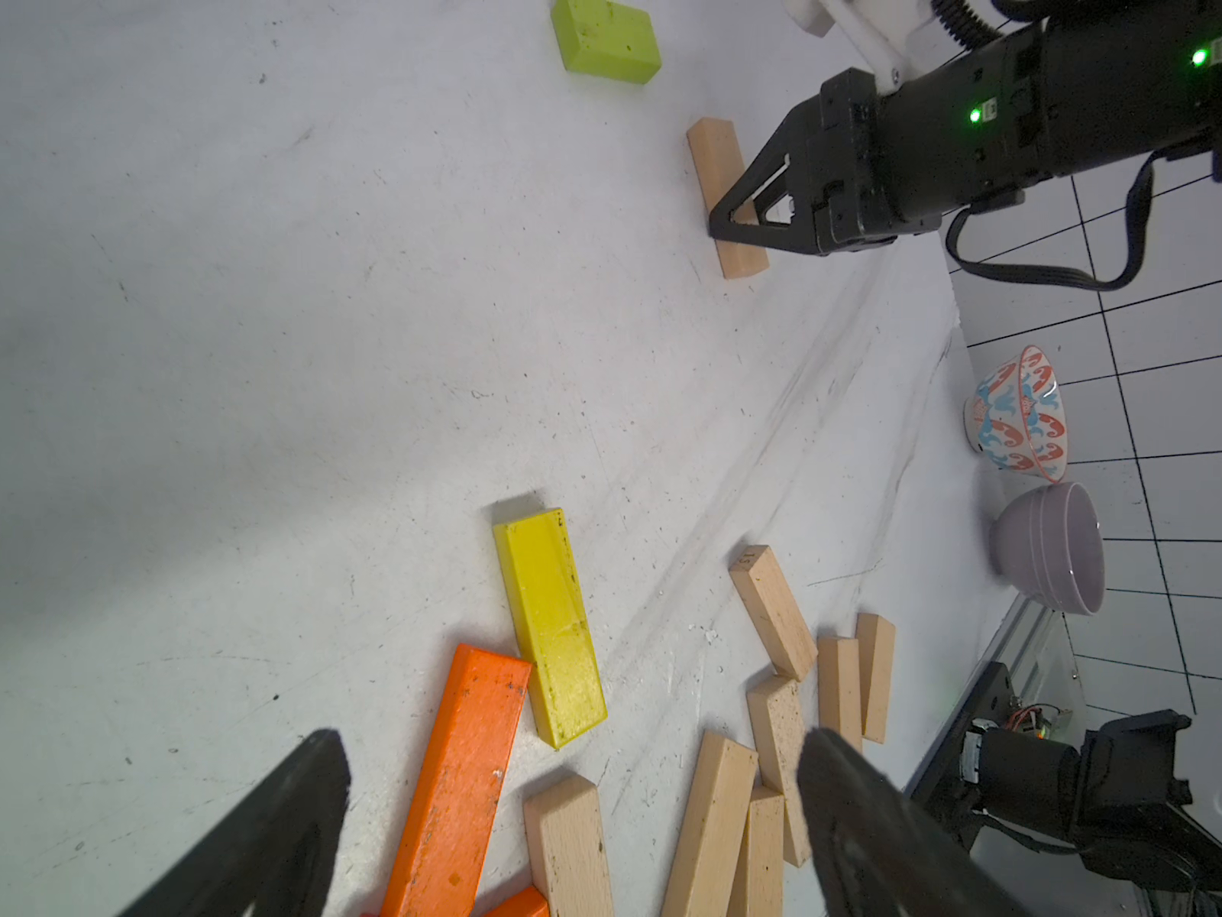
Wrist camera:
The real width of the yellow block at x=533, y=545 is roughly 3.1 cm.
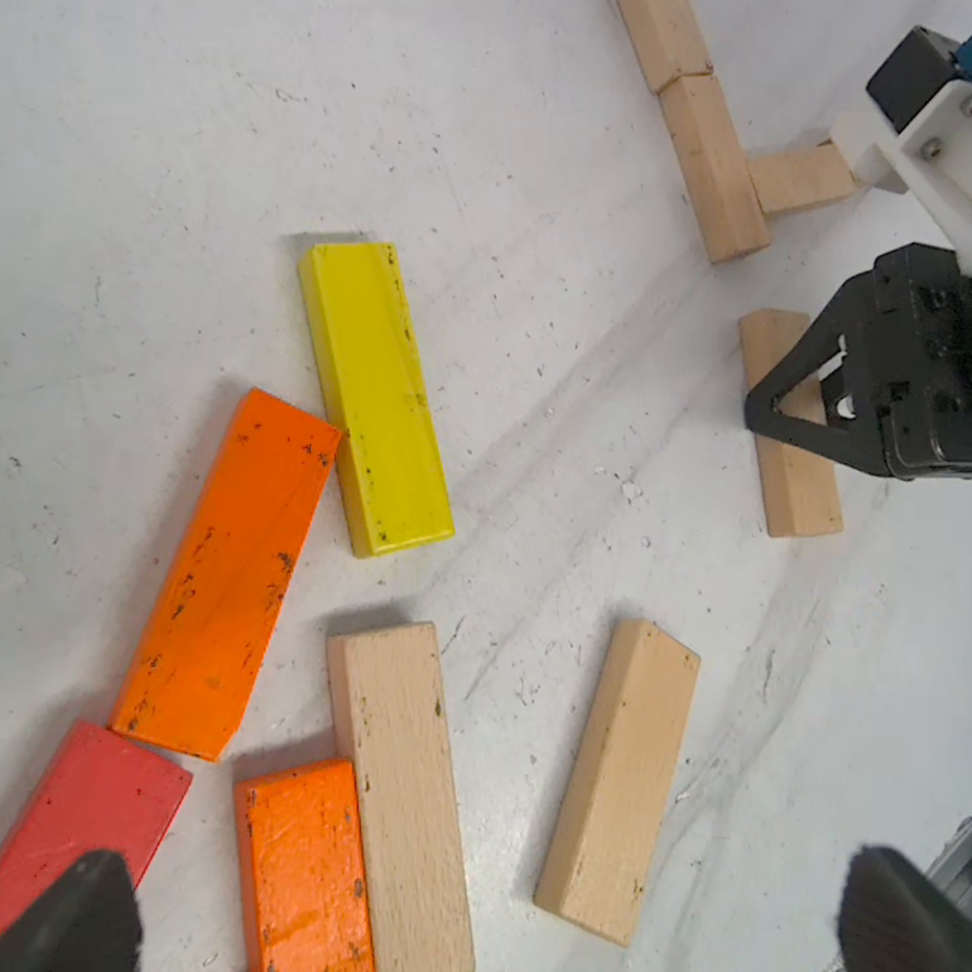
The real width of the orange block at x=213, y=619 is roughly 3.0 cm.
